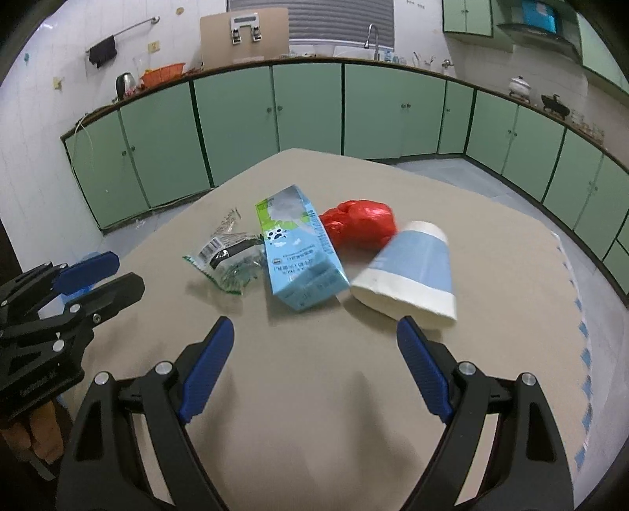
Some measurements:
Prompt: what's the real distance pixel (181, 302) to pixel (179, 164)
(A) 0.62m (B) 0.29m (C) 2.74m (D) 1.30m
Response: D

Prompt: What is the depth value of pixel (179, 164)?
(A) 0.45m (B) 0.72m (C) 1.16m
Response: C

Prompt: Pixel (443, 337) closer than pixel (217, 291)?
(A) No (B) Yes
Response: B

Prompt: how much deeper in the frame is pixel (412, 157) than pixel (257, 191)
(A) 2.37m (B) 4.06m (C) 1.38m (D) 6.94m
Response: C

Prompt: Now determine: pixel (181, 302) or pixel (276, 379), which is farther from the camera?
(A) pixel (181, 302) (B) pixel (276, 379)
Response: A

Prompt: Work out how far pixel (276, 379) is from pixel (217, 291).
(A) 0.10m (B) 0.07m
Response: A

